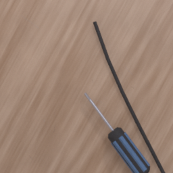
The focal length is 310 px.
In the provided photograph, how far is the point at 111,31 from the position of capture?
37.3cm

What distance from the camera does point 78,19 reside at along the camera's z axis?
1.243 ft

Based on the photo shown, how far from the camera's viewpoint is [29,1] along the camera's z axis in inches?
15.27

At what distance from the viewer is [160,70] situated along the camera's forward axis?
0.36m

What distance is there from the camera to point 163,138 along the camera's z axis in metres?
0.36

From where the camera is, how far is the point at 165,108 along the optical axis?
0.36 meters
